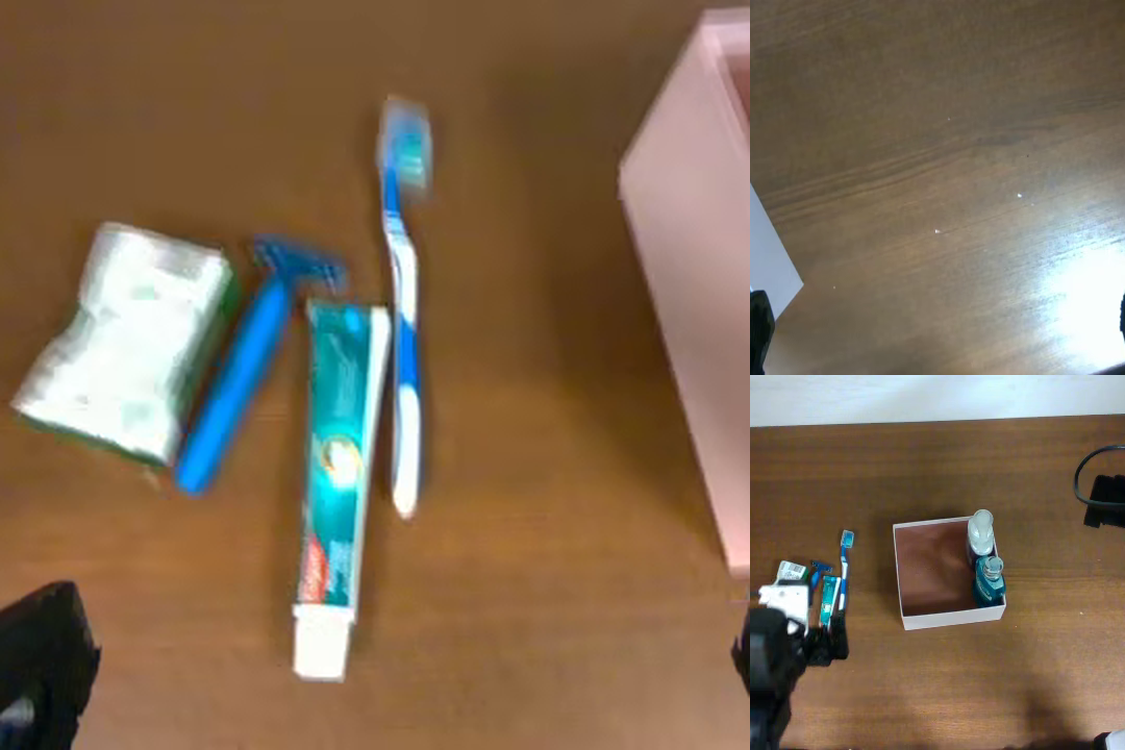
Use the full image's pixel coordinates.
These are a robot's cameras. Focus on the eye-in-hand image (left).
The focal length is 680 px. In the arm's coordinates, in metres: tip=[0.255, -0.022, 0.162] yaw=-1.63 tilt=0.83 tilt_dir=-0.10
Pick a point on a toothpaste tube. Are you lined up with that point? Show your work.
Toothpaste tube: at (341, 479)
Spot straight below the gripper: (399, 631)
Error right in the picture ≈ -0.024 m
Error up in the picture ≈ 0.054 m
Picture right, in the arm's axes = (cos(yaw), sin(yaw)) = (cos(-1.63), sin(-1.63)) = (-0.059, -0.998)
Picture up, in the arm's axes = (-sin(yaw), cos(yaw)) = (0.998, -0.059)
Move = error right * picture right + error up * picture up = -0.024 * (-0.059, -0.998) + 0.054 * (0.998, -0.059) = (0.055, 0.021) m
Goal = tip + move = (0.255, -0.022) + (0.055, 0.021) = (0.310, -0.001) m
Distance to move = sqrt(0.055^2 + 0.021^2) = 0.059 m
Lined up (within 0.02 m)? 0.059 >= 0.02, so no
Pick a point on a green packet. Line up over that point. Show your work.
Green packet: at (126, 338)
Spot straight below the gripper: (399, 631)
Error right in the picture ≈ -0.106 m
Error up in the picture ≈ 0.101 m
Picture right, in the arm's axes = (cos(yaw), sin(yaw)) = (cos(-1.63), sin(-1.63)) = (-0.059, -0.998)
Picture up, in the arm's axes = (-sin(yaw), cos(yaw)) = (0.998, -0.059)
Move = error right * picture right + error up * picture up = -0.106 * (-0.059, -0.998) + 0.101 * (0.998, -0.059) = (0.107, 0.100) m
Goal = tip + move = (0.255, -0.022) + (0.107, 0.100) = (0.362, 0.078) m
Distance to move = sqrt(0.107^2 + 0.100^2) = 0.146 m
Lined up to begin with (within 0.02 m)? 0.146 >= 0.02, so no
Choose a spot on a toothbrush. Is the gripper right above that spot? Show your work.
Toothbrush: at (402, 313)
Spot straight below the gripper: (399, 631)
Error right in the picture ≈ -0.003 m
Error up in the picture ≈ 0.127 m
Picture right, in the arm's axes = (cos(yaw), sin(yaw)) = (cos(-1.63), sin(-1.63)) = (-0.059, -0.998)
Picture up, in the arm's axes = (-sin(yaw), cos(yaw)) = (0.998, -0.059)
Move = error right * picture right + error up * picture up = -0.003 * (-0.059, -0.998) + 0.127 * (0.998, -0.059) = (0.127, -0.004) m
Goal = tip + move = (0.255, -0.022) + (0.127, -0.004) = (0.382, -0.026) m
Distance to move = sqrt(0.127^2 + (-0.004)^2) = 0.127 m
Lined up (within 0.02 m)? 0.127 >= 0.02, so no
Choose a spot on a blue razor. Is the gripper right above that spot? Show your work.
Blue razor: at (238, 355)
Spot straight below the gripper: (399, 631)
Error right in the picture ≈ -0.068 m
Error up in the picture ≈ 0.104 m
Picture right, in the arm's axes = (cos(yaw), sin(yaw)) = (cos(-1.63), sin(-1.63)) = (-0.059, -0.998)
Picture up, in the arm's axes = (-sin(yaw), cos(yaw)) = (0.998, -0.059)
Move = error right * picture right + error up * picture up = -0.068 * (-0.059, -0.998) + 0.104 * (0.998, -0.059) = (0.108, 0.062) m
Goal = tip + move = (0.255, -0.022) + (0.108, 0.062) = (0.363, 0.040) m
Distance to move = sqrt(0.108^2 + 0.062^2) = 0.125 m
Lined up (within 0.02 m)? 0.125 >= 0.02, so no
